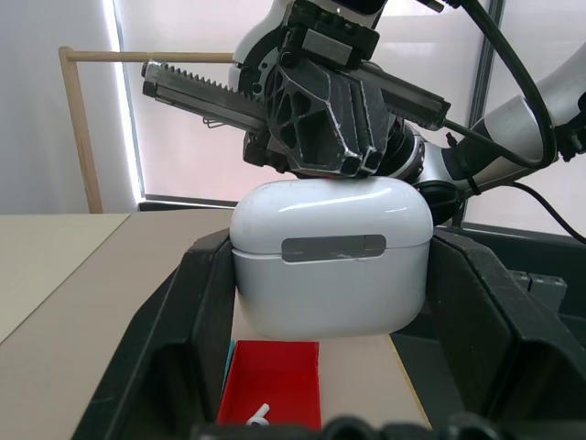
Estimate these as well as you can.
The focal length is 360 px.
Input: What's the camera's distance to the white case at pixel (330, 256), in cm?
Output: 8.8
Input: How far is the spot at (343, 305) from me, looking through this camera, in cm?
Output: 9.2
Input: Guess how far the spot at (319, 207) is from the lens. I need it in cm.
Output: 8.7
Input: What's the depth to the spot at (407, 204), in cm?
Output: 8.8
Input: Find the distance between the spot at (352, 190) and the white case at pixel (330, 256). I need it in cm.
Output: 1.7
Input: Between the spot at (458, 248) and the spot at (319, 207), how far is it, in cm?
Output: 3.3
